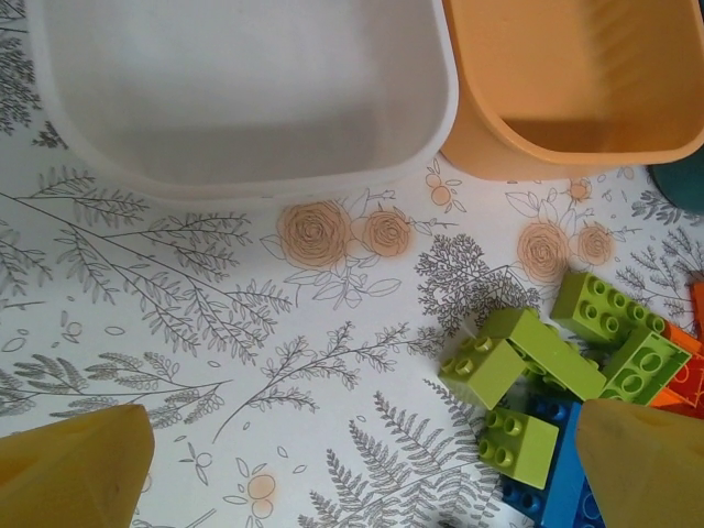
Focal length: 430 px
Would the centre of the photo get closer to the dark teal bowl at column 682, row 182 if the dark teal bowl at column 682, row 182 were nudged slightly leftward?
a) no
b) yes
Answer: b)
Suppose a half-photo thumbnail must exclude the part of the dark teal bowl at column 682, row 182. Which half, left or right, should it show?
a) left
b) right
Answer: a)
